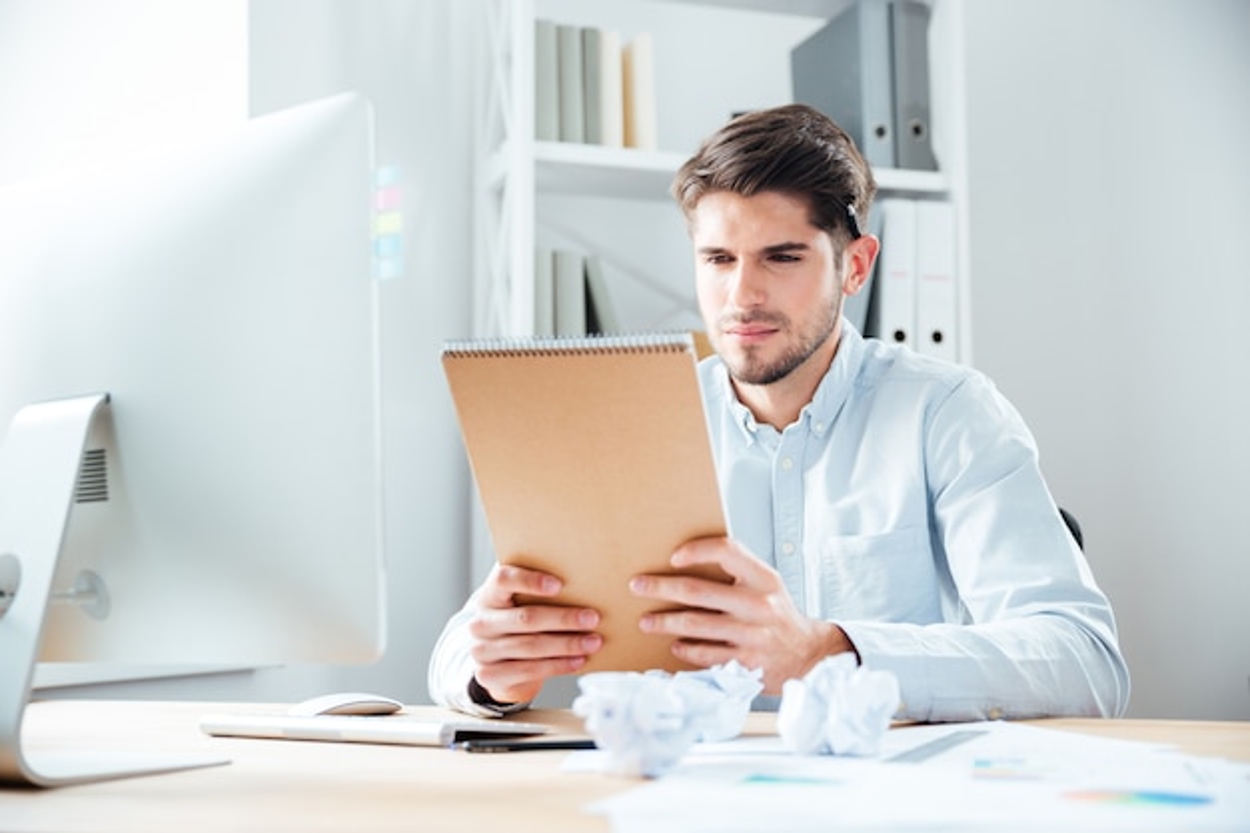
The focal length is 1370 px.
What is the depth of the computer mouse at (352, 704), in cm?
129.1
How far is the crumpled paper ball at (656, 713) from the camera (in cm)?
87.5
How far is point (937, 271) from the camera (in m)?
2.494
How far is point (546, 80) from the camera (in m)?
2.363
